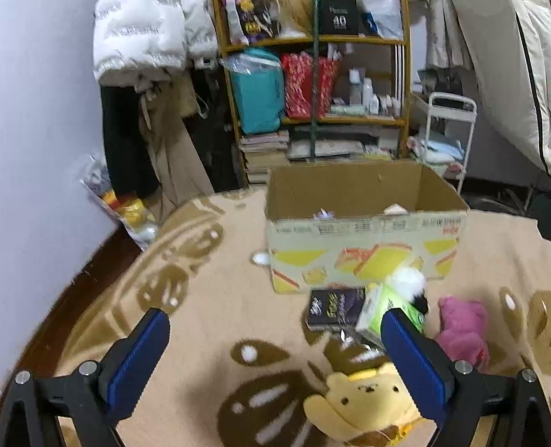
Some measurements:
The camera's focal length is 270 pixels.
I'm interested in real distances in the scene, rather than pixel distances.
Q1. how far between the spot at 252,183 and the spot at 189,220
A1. The distance is about 67.2 centimeters.

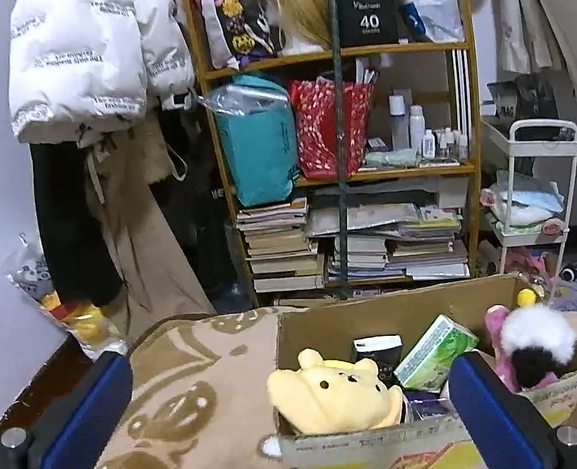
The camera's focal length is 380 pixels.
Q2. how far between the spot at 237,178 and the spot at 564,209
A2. The distance is about 86.7 centimeters.

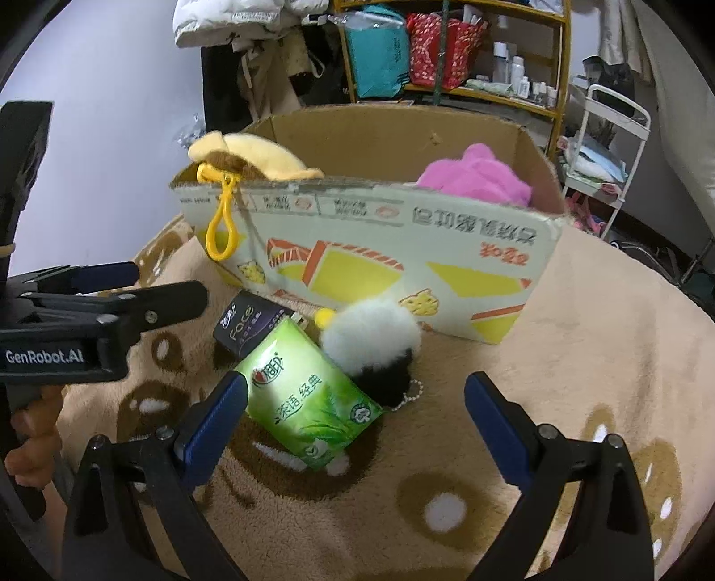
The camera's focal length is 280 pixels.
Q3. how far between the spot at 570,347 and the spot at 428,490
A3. The distance is about 15.1 centimeters.

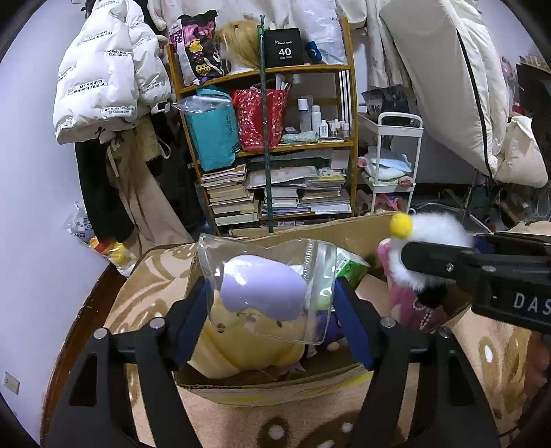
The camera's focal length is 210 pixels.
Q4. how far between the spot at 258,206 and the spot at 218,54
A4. The distance is about 72.2 centimeters.

